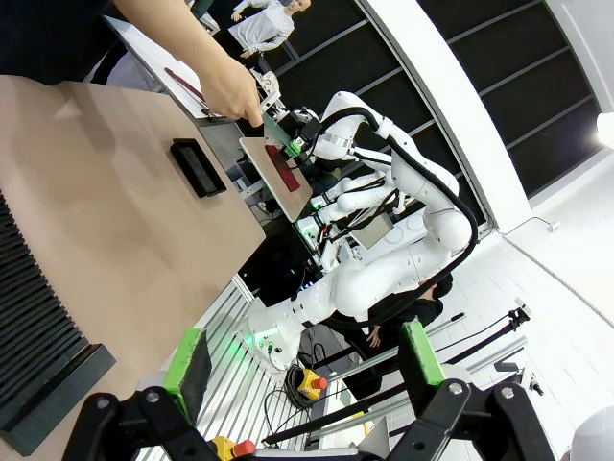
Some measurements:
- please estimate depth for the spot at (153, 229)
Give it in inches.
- around 25.6 inches
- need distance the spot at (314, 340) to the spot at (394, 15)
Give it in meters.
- around 4.072 meters
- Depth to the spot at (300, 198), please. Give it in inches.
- around 99.8 inches
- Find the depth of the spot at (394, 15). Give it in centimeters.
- around 385.2 centimeters
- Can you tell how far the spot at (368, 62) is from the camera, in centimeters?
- around 430.8 centimeters
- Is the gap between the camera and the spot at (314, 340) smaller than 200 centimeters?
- no
